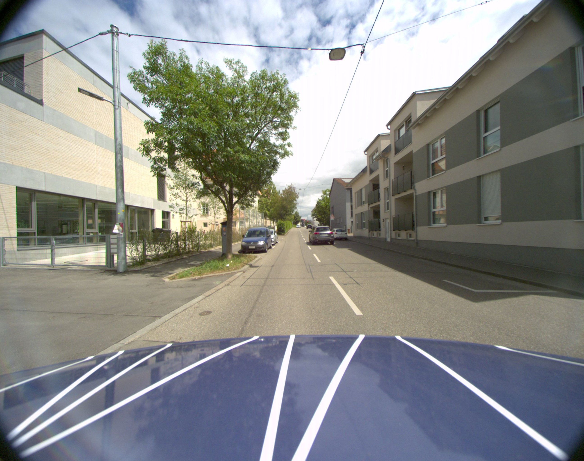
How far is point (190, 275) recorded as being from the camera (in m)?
7.21

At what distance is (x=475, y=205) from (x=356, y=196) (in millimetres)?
19135

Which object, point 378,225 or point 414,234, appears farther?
point 378,225

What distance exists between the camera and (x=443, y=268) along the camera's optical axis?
336 inches

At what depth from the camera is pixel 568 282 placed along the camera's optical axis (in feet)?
18.9

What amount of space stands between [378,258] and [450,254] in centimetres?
351

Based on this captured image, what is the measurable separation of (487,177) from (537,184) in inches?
84.3

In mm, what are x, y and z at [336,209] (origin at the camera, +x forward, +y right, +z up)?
(51536, 10866, 5846)

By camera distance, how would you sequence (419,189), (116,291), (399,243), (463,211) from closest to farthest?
(116,291) < (463,211) < (419,189) < (399,243)

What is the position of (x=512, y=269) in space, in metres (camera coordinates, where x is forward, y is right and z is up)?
(7.43, 7.97, -1.33)

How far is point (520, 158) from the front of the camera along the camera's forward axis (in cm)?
728

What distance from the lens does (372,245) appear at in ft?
57.7

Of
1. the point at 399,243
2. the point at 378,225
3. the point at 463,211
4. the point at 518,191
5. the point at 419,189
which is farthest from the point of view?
the point at 378,225

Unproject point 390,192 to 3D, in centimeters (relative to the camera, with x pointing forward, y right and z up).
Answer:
(1722, 815, 342)

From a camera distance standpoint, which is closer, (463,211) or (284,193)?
(463,211)

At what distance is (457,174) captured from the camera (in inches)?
397

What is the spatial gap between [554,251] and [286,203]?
34.7 metres

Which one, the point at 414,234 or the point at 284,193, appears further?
the point at 284,193

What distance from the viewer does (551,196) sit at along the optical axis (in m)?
6.42

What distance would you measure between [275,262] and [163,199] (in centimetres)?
1600

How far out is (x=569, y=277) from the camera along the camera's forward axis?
19.9 ft

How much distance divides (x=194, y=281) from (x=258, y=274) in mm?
2234

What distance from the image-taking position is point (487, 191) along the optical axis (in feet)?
28.7
